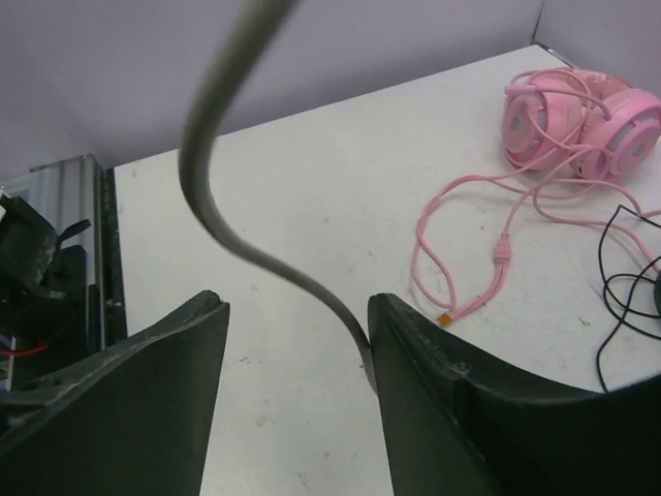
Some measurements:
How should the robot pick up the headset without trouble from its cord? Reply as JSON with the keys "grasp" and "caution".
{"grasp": "Hold it gently by the headband or around one ear cup", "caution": "Clear the loose cord first and lift slowly so it does not snag or pull"}
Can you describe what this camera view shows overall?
A dark two-fingered gripper reaches over a white tabletop, with a grey cable running across the view and down between the fingers. A pink headset with its cord lies toward the back right, near a thin black cable. A plain pale wall or panel is behind the table, and dark equipment is visible off to the left.
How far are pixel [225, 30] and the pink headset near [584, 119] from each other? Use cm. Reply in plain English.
About 44.6 cm apart.
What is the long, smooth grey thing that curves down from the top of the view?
It looks like a grey cable.
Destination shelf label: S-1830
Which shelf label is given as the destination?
S-1830
